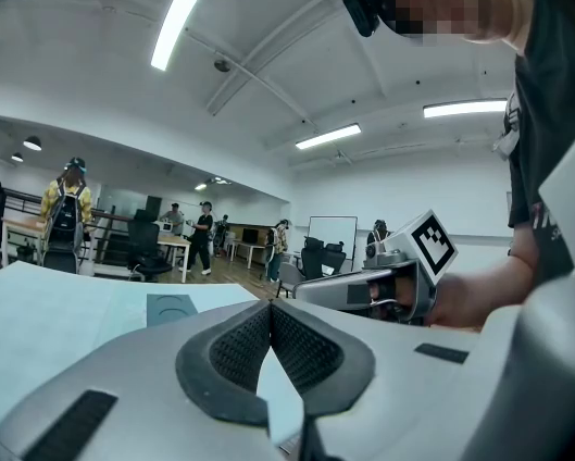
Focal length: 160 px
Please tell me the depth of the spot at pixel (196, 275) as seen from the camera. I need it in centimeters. approximately 302.2 cm
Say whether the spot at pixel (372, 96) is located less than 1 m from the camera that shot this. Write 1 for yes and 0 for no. 0
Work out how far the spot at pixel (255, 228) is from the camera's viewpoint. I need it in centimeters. approximately 556.1 cm
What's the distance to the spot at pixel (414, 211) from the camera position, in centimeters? approximately 283.4 cm
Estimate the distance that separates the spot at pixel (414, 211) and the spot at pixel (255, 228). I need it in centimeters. approximately 450.1 cm
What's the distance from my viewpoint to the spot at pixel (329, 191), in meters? approximately 3.986 m
